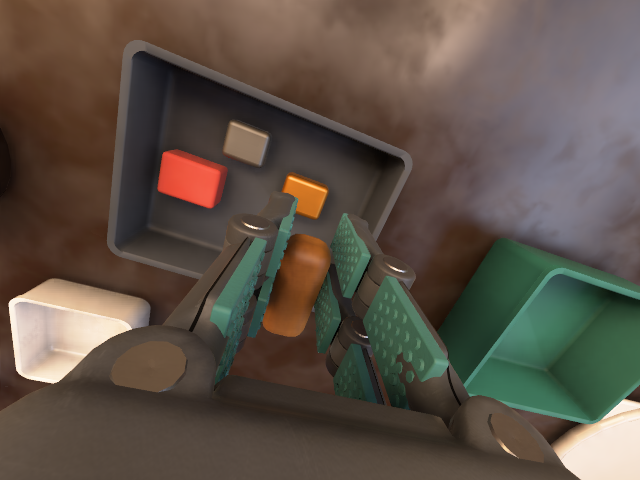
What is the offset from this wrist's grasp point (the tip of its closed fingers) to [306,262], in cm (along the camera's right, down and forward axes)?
(0.1, -0.1, -0.6)

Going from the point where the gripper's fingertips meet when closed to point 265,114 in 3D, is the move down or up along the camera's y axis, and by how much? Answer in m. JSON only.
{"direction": "up", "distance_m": 0.102}

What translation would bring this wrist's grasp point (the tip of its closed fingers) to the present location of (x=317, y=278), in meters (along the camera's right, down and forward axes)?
(0.006, 0.007, -0.002)

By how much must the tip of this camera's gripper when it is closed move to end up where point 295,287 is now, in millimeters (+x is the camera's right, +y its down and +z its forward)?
(-5, 11, -2)

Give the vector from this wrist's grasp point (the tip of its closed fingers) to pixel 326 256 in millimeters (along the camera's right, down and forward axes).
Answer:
(10, -4, -3)

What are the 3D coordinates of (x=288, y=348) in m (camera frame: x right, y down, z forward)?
(-0.033, 0.115, 0.286)

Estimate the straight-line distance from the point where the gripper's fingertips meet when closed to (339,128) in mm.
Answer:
87

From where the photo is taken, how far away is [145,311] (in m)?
0.246

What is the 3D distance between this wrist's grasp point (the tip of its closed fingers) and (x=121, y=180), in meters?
0.133

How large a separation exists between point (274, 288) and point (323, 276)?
0.025 meters

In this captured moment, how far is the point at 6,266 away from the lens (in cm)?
23.6

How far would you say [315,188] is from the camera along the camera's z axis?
20.0 centimetres

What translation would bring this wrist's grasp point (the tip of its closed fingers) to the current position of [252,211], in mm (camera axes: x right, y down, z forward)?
(-49, -35, 93)

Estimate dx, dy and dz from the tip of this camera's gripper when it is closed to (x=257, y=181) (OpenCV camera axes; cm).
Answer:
(-4.2, -5.7, 8.3)

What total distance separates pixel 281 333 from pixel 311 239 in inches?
2.02

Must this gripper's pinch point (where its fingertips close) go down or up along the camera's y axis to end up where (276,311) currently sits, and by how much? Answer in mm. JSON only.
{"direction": "down", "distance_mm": 24}

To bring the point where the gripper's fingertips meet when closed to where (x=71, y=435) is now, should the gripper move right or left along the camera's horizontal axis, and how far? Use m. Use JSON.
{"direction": "left", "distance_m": 0.016}

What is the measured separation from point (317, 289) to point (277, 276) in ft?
0.067

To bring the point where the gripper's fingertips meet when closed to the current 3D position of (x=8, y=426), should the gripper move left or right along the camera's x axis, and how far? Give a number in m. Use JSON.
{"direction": "left", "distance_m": 0.021}

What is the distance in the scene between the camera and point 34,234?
0.226 metres
